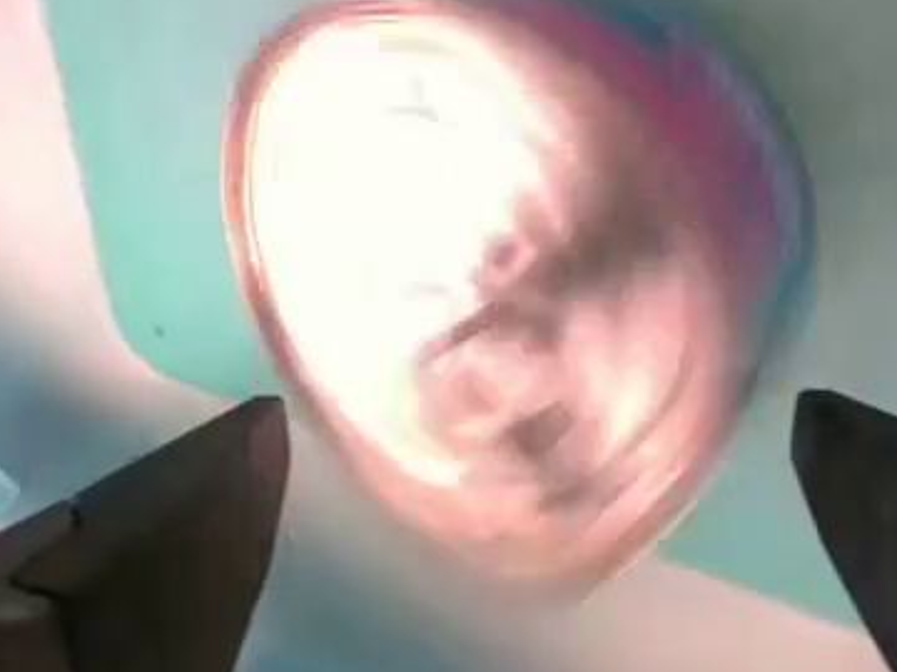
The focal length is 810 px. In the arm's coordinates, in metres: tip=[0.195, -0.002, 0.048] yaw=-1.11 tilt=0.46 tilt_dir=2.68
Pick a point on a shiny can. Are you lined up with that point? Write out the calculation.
Shiny can: at (522, 272)
Where the gripper would land: (577, 334)
Offset right in the image ≈ -0.010 m
Offset up in the image ≈ 0.009 m
Image right, in the arm's axes = (cos(yaw), sin(yaw)) = (cos(-1.11), sin(-1.11)) = (0.445, -0.896)
Image up, in the arm's axes = (-sin(yaw), cos(yaw)) = (0.896, 0.445)
Move = offset right * image right + offset up * image up = -0.010 * (0.445, -0.896) + 0.009 * (0.896, 0.445) = (0.004, 0.013) m
New position = tip + move = (0.195, -0.002) + (0.004, 0.013) = (0.199, 0.011) m
Length of the move = sqrt(0.004^2 + 0.013^2) = 0.014 m
Lined up (within 0.02 m)? 0.014 < 0.02, so yes
